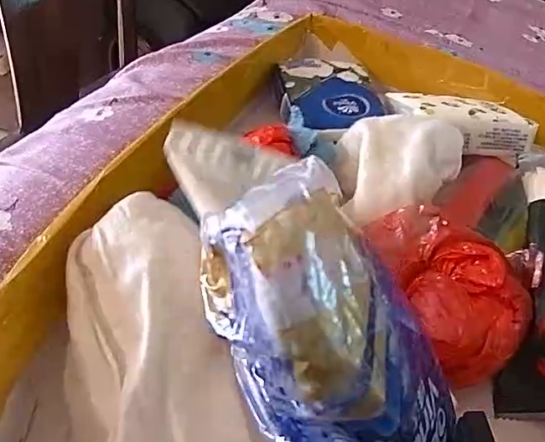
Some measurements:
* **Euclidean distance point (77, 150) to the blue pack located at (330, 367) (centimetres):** 21
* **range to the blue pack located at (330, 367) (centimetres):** 7
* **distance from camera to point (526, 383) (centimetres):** 16
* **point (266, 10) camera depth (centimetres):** 41
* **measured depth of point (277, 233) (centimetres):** 7
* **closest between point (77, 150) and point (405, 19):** point (77, 150)
